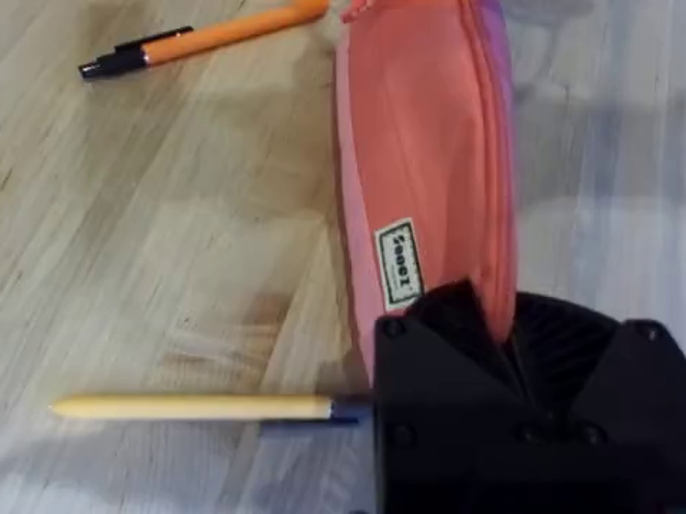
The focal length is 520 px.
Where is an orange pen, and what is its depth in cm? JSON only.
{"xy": [205, 36], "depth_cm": 28.8}
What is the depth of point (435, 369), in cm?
12.6
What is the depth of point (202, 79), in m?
0.289
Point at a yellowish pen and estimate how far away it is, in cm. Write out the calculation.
Location: (190, 407)
Opposite edges: (49, 407), (332, 407)
Apparent span = 332 - 49 = 283 px
Physical span ≈ 11.7 cm
Distance from the camera = focal length * physical span / apparent span = 520 * 11.7 / 283 = 21.5 cm
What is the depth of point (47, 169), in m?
0.252
